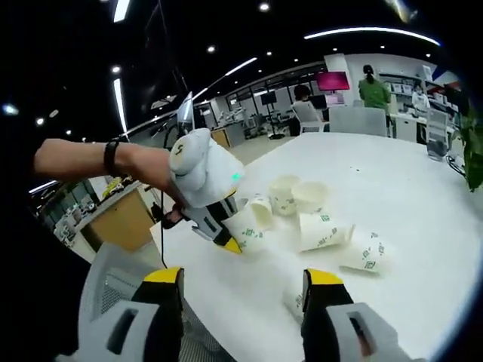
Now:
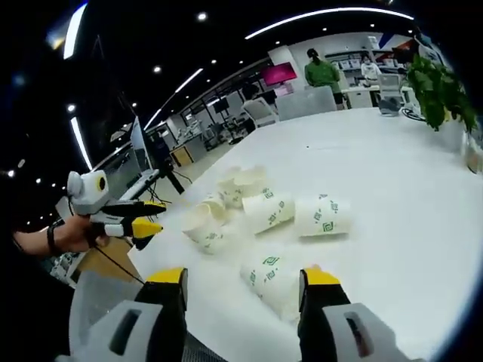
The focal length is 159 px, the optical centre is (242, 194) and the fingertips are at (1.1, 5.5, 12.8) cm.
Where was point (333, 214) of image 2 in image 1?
[378, 255]
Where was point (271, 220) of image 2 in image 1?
[320, 243]
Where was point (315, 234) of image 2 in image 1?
[356, 268]
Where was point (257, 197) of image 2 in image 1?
[313, 217]
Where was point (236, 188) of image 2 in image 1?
[288, 198]
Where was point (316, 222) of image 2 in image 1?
[363, 259]
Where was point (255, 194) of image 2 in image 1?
[310, 211]
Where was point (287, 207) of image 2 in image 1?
[337, 234]
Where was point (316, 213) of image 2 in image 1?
[366, 250]
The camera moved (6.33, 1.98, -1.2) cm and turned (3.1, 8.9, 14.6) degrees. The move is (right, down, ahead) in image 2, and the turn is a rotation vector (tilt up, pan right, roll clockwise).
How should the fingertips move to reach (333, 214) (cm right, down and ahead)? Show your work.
In image 1: (378, 255)
Lens distortion: too large to triangulate
Estimated depth: about 18.9 cm
Right of the camera: about 12.3 cm
Down from the camera: about 2.8 cm
From the fingertips = (right, down, depth) - fingertips = (12.3, 2.8, 18.9) - (1.1, 5.5, 12.8) = (11.2, -2.7, 6.1) cm
Between the fingers? no
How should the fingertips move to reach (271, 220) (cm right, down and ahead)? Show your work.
In image 1: (320, 243)
Lens distortion: too large to triangulate
Estimated depth: about 26.3 cm
Right of the camera: about 4.9 cm
Down from the camera: about 4.5 cm
From the fingertips = (right, down, depth) - fingertips = (4.9, 4.5, 26.3) - (1.1, 5.5, 12.8) = (3.8, -1.0, 13.5) cm
Between the fingers? no
